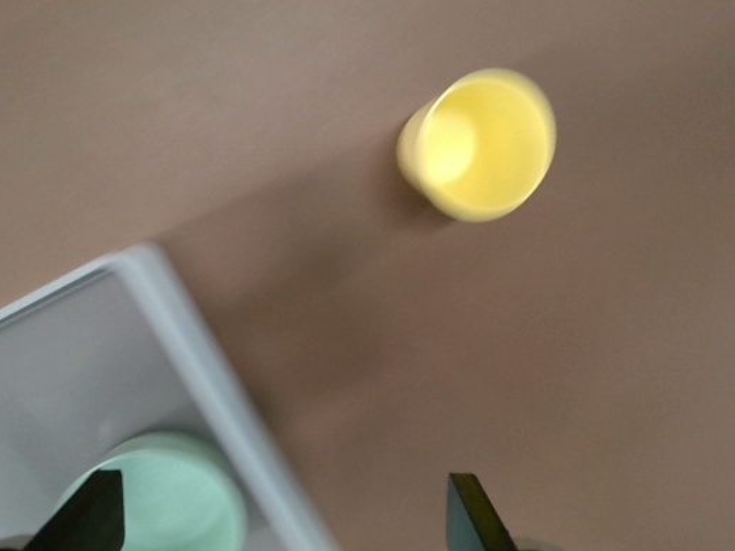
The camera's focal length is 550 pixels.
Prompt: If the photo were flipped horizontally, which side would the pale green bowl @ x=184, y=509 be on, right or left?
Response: Right

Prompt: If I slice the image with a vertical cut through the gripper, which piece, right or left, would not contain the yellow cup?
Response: Left

